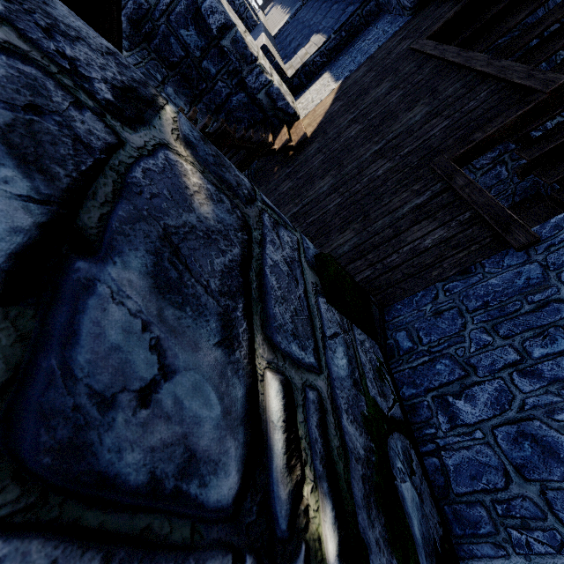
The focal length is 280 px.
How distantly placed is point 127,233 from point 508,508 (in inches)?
87.3

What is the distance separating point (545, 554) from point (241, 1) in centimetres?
1966

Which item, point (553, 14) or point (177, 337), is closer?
point (177, 337)

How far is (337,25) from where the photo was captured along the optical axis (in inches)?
293

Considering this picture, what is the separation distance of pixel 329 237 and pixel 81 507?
11.5 feet

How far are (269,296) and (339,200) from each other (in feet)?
10.1

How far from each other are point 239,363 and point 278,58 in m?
10.2

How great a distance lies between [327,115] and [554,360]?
5.87 meters

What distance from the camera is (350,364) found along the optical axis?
1.64 metres

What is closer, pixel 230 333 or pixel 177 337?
pixel 177 337

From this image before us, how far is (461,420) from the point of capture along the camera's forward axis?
181cm

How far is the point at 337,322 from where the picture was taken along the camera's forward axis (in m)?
1.81

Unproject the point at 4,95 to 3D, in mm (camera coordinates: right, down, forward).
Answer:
(-730, -491, 743)

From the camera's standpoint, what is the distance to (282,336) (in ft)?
4.00

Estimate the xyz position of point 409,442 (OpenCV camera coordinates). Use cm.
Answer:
(79, 100, 175)

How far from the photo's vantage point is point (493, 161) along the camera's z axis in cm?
801

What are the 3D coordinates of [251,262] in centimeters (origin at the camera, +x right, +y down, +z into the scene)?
(-14, -9, 133)

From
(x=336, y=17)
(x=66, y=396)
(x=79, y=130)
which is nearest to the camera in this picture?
(x=66, y=396)

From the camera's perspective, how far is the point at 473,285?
2.20 metres

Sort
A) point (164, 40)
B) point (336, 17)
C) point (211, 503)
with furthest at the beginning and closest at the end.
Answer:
point (336, 17), point (164, 40), point (211, 503)

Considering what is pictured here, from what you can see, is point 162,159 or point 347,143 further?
point 347,143

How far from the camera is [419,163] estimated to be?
3.30 meters

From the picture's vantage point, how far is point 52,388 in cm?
52
